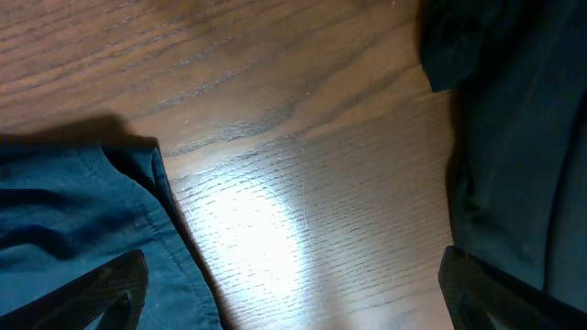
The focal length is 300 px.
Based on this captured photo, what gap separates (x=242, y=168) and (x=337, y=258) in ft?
0.340

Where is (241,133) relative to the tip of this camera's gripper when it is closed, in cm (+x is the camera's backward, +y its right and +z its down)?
(-9.4, -3.1, -5.4)

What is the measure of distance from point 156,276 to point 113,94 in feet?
0.435

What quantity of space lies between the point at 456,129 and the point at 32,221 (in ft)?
0.950

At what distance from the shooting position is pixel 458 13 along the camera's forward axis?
0.156 m

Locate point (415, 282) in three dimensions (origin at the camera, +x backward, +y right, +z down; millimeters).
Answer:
(-245, 104, 99)

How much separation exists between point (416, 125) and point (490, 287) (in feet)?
0.464

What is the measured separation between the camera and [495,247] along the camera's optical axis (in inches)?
8.71

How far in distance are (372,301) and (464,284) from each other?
0.189 m

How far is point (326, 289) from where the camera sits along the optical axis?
0.787 ft

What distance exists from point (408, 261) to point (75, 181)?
0.245 m

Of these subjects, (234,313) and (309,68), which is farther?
(234,313)

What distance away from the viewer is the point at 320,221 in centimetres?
21.7

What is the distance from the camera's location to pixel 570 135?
192 millimetres

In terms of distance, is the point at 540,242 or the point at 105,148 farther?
the point at 540,242

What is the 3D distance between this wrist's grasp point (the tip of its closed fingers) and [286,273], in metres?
0.145

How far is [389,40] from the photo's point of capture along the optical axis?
175 mm

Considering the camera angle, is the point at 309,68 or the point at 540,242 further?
the point at 540,242

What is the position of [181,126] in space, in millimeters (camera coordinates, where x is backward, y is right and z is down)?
(-184, -68, -23)

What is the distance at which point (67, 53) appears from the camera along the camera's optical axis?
0.164m

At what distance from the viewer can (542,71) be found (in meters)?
0.156

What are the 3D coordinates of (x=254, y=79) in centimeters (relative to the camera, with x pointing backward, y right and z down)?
(-17.7, -2.2, -5.0)

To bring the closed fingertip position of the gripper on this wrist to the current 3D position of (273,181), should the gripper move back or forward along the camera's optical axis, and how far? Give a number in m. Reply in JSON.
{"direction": "forward", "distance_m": 0.108}

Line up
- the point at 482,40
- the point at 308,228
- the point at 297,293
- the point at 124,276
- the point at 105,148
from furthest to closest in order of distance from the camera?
the point at 297,293 → the point at 308,228 → the point at 105,148 → the point at 482,40 → the point at 124,276

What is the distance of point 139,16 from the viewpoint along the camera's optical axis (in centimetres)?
16.1

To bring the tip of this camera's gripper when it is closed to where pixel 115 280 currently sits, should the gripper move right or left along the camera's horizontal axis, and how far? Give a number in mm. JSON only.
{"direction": "left", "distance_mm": 48}

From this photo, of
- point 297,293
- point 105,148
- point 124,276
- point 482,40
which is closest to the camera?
point 124,276
